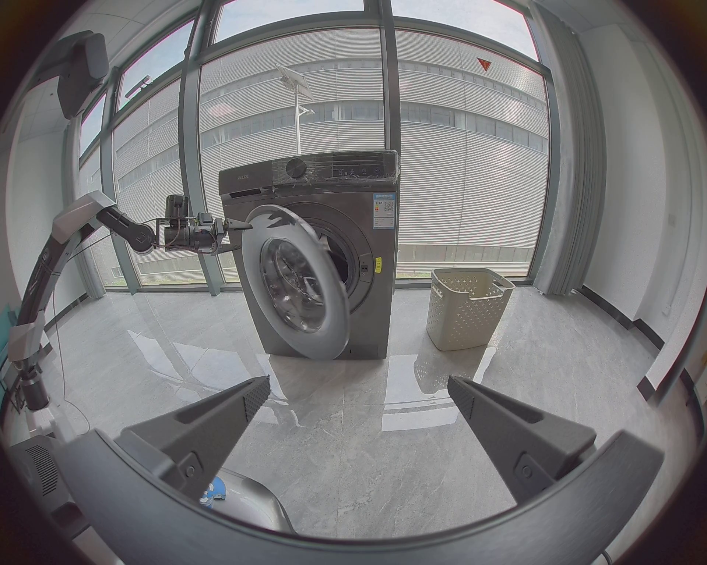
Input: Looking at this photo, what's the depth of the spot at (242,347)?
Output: About 36.3 in from the camera.
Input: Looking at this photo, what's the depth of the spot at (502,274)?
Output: About 59.1 in from the camera.
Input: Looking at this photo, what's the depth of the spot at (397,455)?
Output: About 18.5 in from the camera.
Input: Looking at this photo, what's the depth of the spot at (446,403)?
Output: About 24.4 in from the camera.
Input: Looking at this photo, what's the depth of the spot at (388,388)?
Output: About 28.0 in from the camera.
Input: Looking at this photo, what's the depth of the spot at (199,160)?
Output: About 42.1 in from the camera.
